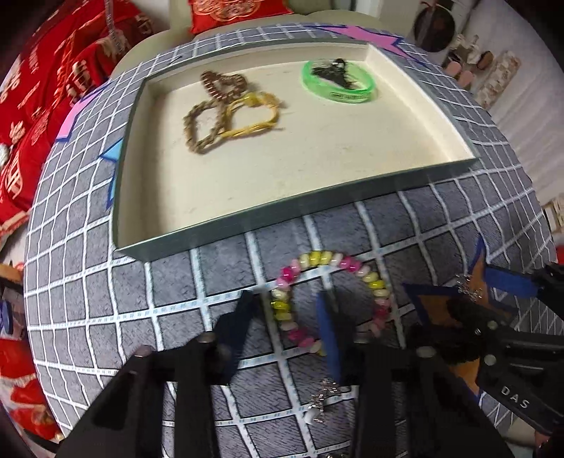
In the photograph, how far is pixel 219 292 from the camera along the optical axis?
12.5 centimetres

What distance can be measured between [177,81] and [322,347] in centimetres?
28.7

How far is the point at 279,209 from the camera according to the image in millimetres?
116

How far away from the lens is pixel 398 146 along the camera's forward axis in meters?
0.16

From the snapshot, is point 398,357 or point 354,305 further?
point 354,305

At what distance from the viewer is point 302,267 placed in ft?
0.42

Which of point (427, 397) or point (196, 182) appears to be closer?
point (427, 397)

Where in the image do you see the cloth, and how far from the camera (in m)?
[339,415], 0.101 m

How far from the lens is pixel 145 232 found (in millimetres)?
133

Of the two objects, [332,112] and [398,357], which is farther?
[332,112]

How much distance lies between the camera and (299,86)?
177 millimetres

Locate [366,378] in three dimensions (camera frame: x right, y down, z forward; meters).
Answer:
(0.025, 0.042, 0.054)

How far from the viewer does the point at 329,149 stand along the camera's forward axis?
0.498 feet

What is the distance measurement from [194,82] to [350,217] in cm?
22.5

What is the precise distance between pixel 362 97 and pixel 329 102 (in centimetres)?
3.5

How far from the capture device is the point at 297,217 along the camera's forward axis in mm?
138

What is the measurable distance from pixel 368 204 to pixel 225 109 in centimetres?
14.4

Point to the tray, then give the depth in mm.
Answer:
(247, 226), 125 mm

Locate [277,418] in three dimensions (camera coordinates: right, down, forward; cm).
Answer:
(-0.4, 10.9, 10.2)

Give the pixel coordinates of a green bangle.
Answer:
(338, 81)
